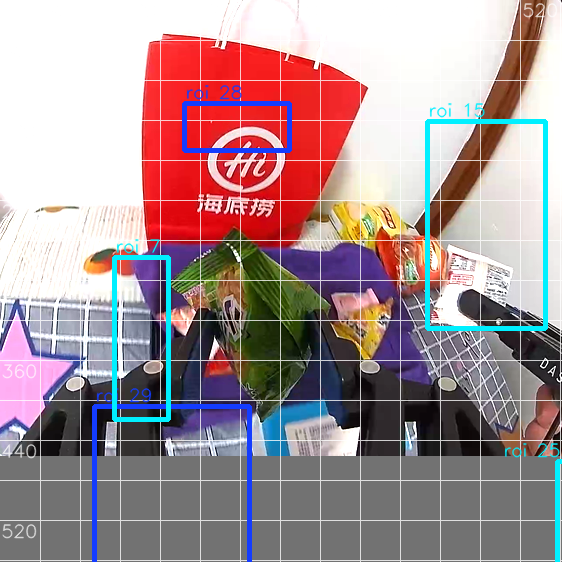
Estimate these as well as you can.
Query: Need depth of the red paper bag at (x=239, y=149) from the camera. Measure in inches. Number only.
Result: 10.7
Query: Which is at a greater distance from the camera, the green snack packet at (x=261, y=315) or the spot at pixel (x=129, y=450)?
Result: green snack packet at (x=261, y=315)
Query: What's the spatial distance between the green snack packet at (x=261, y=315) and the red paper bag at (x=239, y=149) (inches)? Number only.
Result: 8.4
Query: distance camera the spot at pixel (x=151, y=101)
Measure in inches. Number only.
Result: 8.2
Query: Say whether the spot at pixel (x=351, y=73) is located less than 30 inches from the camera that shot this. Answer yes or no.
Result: Yes
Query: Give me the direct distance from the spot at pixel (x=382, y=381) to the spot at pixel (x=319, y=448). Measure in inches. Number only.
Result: 7.0
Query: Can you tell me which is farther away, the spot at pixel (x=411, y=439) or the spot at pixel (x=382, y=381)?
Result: spot at pixel (x=411, y=439)
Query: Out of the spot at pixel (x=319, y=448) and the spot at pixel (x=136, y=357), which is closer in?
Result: spot at pixel (x=319, y=448)
